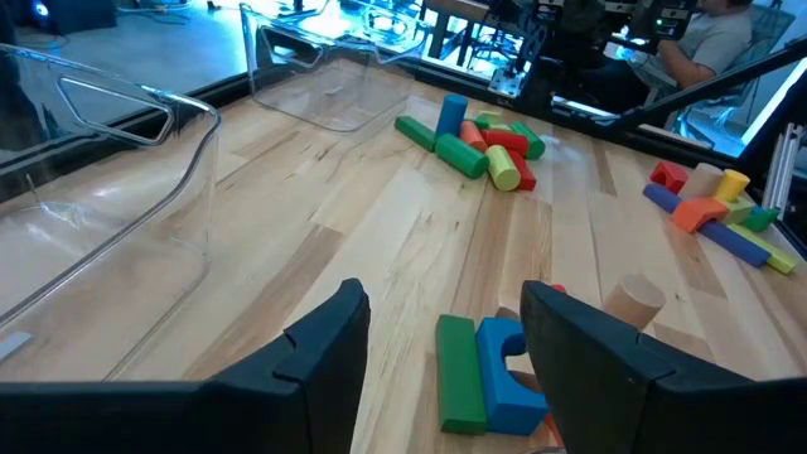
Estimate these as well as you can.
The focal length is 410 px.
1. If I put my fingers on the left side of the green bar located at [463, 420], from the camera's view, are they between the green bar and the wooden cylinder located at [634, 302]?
no
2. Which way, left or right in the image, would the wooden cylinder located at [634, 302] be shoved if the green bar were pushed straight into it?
right
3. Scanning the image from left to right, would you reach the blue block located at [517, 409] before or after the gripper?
after
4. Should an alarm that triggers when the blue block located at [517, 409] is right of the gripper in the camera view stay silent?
no
